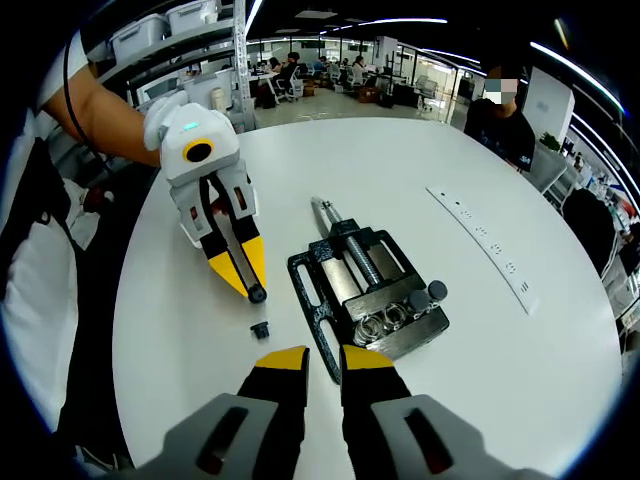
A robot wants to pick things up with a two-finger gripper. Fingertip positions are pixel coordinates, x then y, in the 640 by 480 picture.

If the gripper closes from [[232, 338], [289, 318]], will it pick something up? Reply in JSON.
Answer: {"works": true}

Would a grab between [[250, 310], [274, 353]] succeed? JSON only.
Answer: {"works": false, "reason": "blocked"}

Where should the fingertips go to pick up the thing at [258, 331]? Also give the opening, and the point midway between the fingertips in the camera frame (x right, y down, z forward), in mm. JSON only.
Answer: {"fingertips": [[238, 341], [285, 320]], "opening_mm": 53, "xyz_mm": [-61, 83, 193]}

